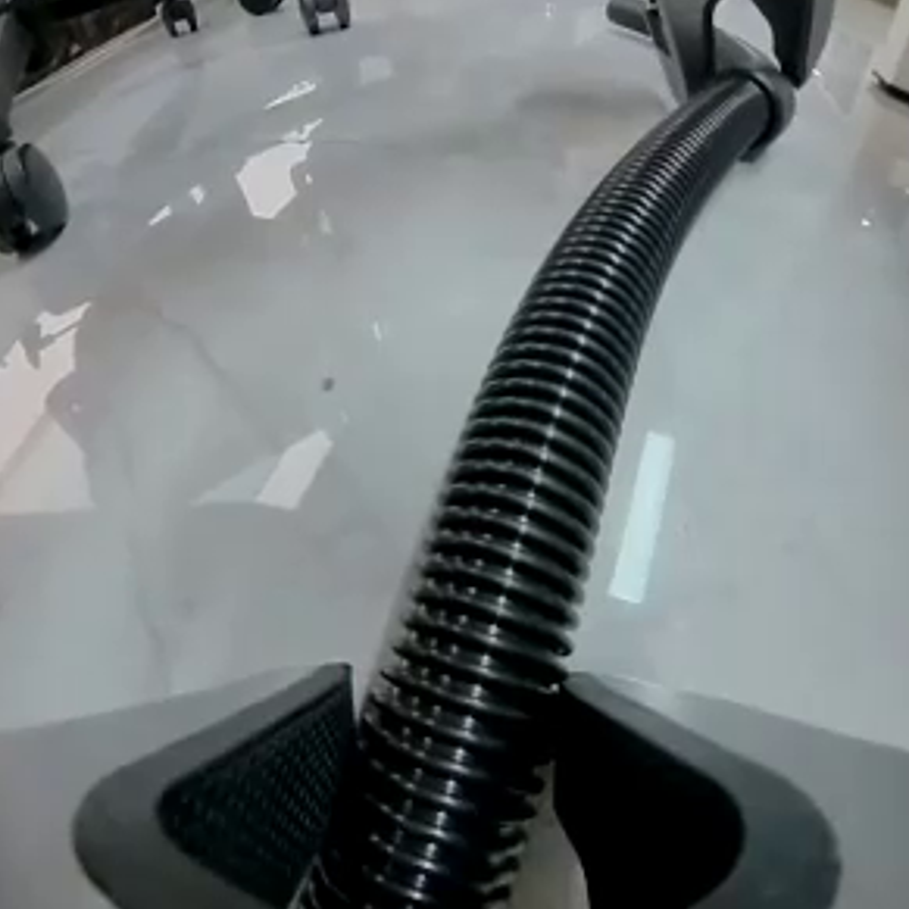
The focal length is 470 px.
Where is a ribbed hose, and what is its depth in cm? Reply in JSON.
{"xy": [548, 417], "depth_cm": 10.0}
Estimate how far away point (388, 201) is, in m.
0.21
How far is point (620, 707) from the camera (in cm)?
7.4
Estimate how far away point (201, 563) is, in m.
0.13
